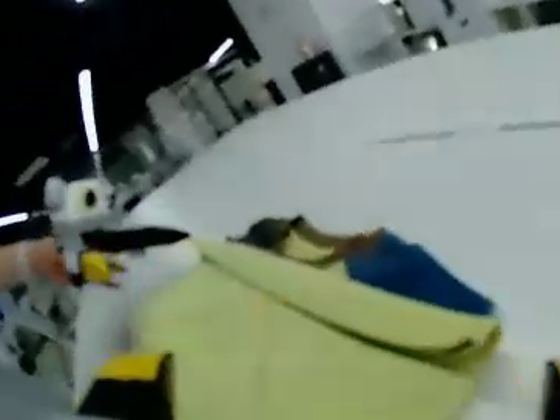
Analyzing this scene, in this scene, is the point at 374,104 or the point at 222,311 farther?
the point at 374,104

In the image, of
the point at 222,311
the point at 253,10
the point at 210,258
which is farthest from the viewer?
the point at 253,10

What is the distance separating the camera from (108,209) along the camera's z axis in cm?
39.7

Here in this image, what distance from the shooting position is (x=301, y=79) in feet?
8.72

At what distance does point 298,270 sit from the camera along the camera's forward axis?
237mm

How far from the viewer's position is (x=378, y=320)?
6.36 inches

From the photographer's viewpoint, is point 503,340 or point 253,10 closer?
point 503,340

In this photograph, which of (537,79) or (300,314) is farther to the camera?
(537,79)

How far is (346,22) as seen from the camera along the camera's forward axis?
8.194 ft

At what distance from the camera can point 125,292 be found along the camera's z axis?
54.0 centimetres

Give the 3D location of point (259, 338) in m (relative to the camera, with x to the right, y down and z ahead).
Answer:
(-0.018, 0.093, 0.222)

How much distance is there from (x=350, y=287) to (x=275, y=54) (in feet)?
10.39

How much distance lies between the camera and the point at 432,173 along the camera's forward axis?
28.4 centimetres

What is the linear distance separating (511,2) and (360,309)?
7.928ft

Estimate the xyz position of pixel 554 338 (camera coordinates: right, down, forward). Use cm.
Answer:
(12.3, 6.3, 10.1)

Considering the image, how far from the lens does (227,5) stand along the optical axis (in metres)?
2.96

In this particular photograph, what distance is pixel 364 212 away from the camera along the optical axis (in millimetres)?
300

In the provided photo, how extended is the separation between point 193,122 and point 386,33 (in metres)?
4.13

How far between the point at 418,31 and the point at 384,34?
32.1 cm

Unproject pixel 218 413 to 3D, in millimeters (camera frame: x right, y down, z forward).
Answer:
(-49, 136, 188)

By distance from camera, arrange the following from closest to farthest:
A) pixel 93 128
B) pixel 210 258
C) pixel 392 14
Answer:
pixel 210 258
pixel 392 14
pixel 93 128

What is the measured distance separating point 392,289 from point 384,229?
0.214 ft

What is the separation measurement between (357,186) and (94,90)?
18.129ft
